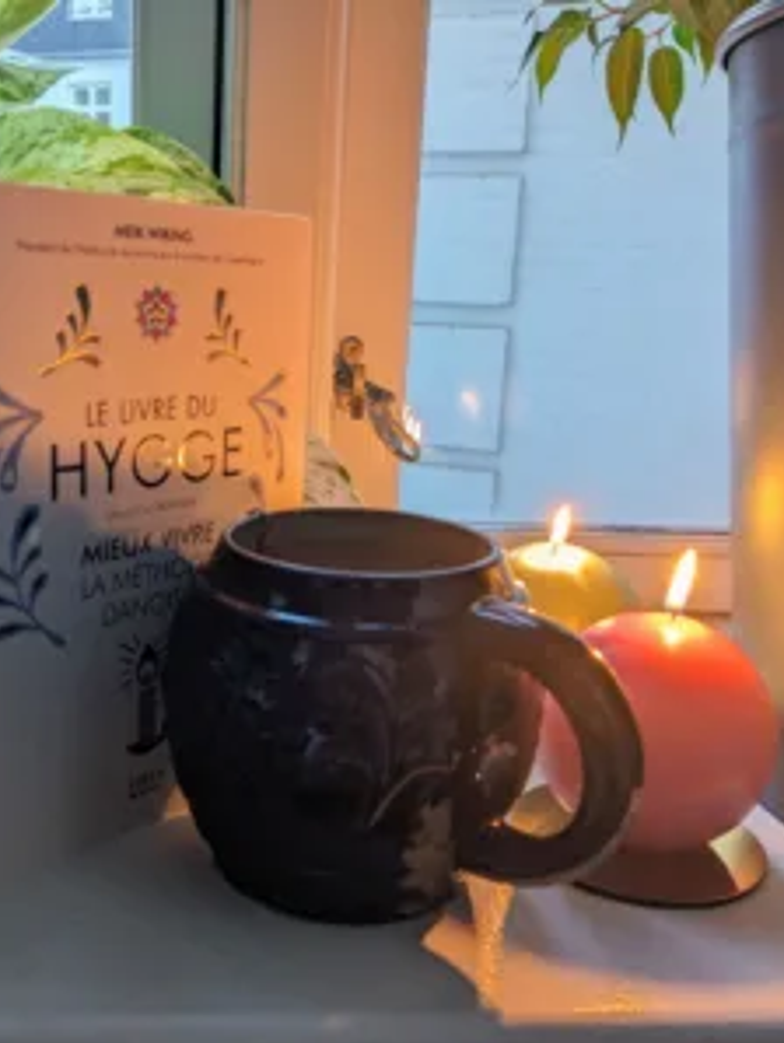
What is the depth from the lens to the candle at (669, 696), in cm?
33.9
